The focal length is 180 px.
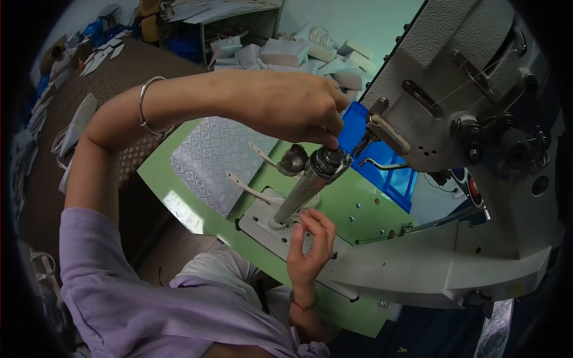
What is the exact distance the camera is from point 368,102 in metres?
0.112

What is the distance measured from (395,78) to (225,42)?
2276 millimetres

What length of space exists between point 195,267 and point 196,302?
0.398 meters

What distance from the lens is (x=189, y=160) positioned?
511 mm

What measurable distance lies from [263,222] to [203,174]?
24.6 cm

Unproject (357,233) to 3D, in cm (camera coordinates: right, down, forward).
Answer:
(26.5, 22.1, 68.2)

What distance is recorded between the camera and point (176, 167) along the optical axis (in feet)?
1.652

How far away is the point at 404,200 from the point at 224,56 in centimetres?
207.7

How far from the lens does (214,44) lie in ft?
5.110

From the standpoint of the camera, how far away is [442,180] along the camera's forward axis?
0.147 meters

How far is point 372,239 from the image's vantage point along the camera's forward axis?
26.52 inches

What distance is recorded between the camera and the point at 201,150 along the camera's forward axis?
1.747 ft

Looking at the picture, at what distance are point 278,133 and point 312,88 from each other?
5.1 centimetres

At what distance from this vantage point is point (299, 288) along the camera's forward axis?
10.68 inches

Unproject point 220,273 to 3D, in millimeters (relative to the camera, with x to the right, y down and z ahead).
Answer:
(-215, 290, 480)

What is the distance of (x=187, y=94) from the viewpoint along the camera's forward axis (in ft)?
0.390

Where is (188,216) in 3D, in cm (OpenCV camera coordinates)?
(-35.5, 13.0, 55.3)
